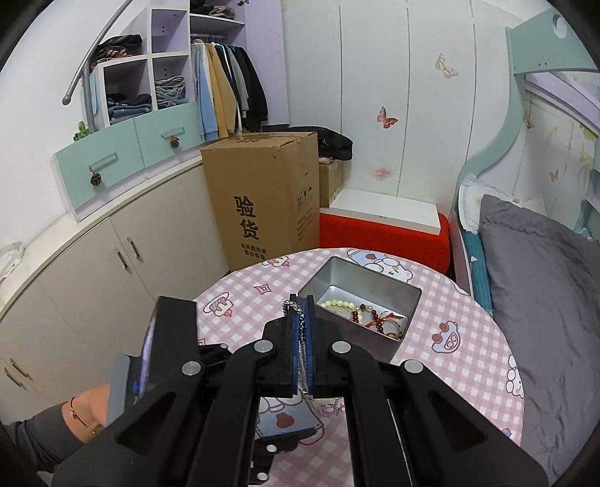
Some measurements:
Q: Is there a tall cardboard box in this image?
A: Yep
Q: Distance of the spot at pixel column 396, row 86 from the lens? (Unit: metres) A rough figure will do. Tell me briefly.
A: Maybe 0.99 m.
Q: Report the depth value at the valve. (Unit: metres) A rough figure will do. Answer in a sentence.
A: I'd need a view that shows the valve, and this one doesn't.
